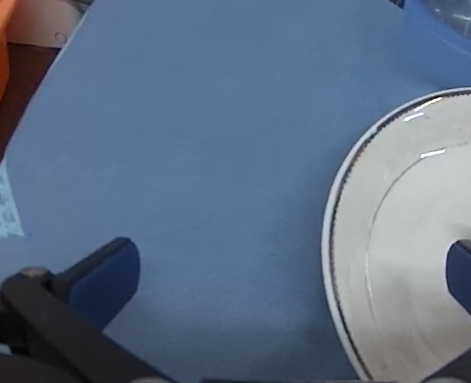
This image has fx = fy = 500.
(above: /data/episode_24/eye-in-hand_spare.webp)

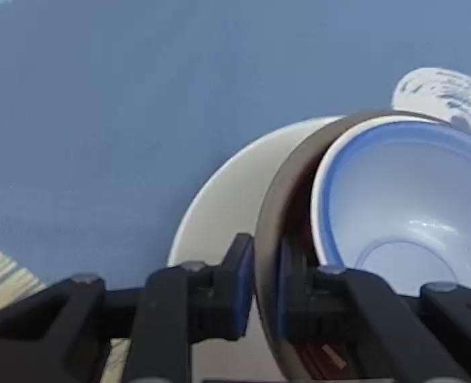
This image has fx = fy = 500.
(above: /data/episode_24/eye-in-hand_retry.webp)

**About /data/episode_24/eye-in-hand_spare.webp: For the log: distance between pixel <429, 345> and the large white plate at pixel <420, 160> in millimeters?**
73

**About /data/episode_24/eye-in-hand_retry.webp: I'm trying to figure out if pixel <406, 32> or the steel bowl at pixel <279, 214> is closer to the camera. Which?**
steel bowl at pixel <279, 214>

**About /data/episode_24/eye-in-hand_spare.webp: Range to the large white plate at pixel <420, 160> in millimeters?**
185

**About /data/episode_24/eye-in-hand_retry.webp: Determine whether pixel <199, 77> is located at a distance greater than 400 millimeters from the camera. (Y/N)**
N.

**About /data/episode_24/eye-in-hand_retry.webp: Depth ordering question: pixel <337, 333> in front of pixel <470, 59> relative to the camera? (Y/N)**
Y.

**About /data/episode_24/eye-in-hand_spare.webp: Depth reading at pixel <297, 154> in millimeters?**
220

